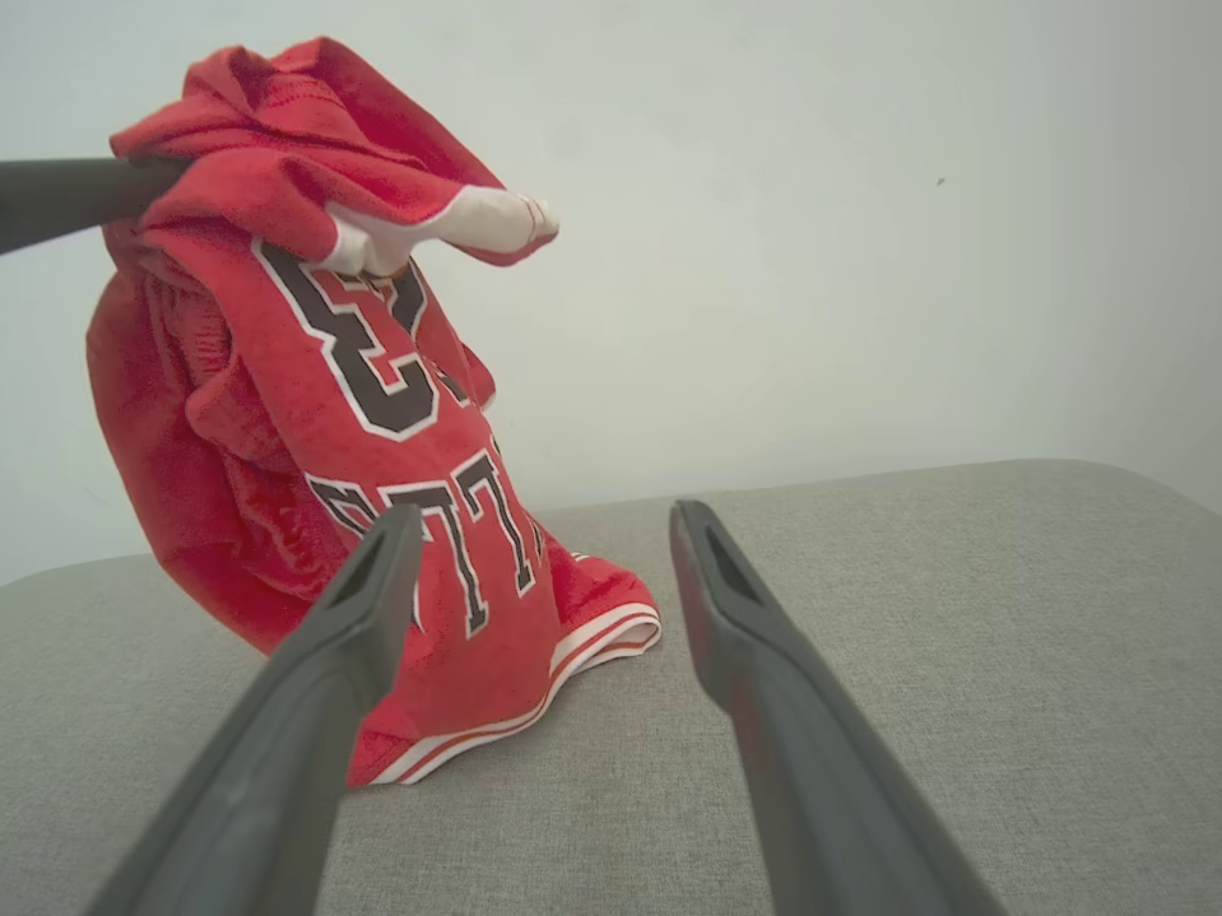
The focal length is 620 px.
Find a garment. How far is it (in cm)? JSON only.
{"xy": [292, 385], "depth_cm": 19.5}
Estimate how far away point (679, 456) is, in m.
0.675
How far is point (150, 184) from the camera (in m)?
0.192
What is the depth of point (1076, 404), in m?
0.597
